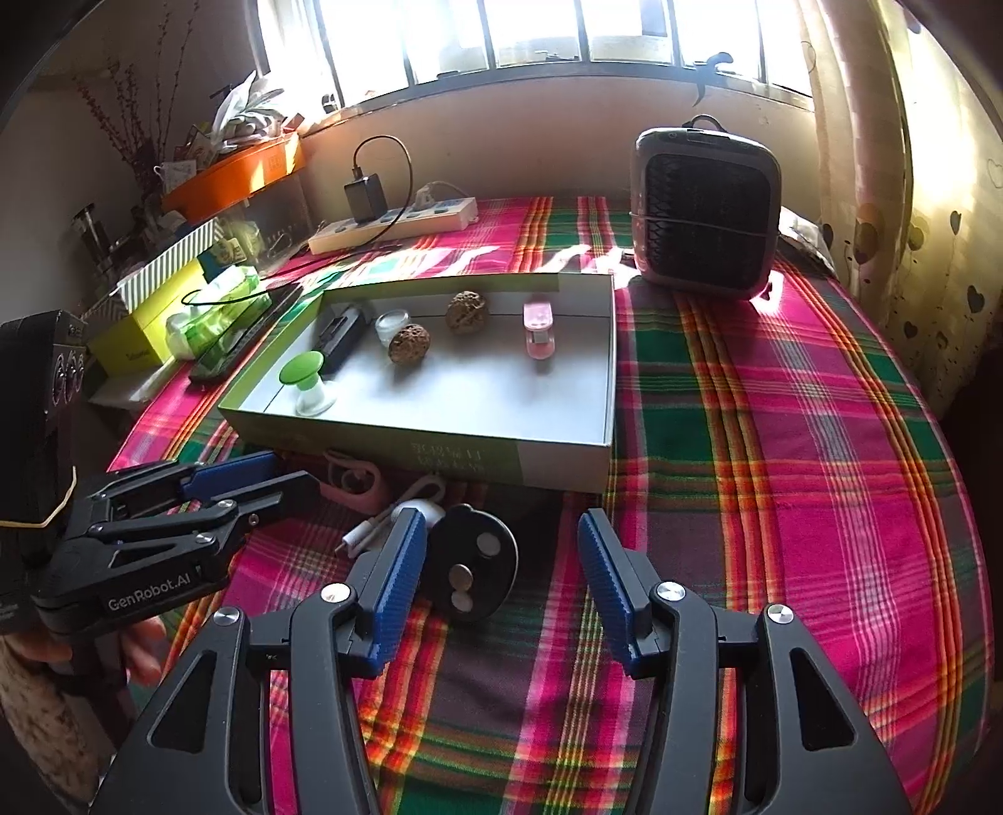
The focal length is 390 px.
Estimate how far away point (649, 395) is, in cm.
20.8
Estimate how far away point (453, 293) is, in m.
0.28
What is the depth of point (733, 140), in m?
0.17
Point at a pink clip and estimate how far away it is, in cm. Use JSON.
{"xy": [538, 318], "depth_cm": 22.9}
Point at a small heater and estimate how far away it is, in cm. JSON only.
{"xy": [705, 190], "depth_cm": 20.5}
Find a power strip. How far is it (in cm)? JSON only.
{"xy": [451, 216], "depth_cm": 42.6}
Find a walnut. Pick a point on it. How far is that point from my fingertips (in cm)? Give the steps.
Where the fingertips would meet: at (501, 526), depth ~ 12.9 cm
Walnut: at (468, 310), depth ~ 25.1 cm
Ahead = object depth - fingertip depth = 25.1 - 12.9 = 12.2 cm
Right of the fingertips ~ -2.1 cm
Down from the fingertips ~ -11.0 cm
Total distance = sqrt(ahead**2 + right**2 + down**2) = sqrt(12.2**2 + (-2.1)**2 + (-11.0)**2) = 16.6 cm
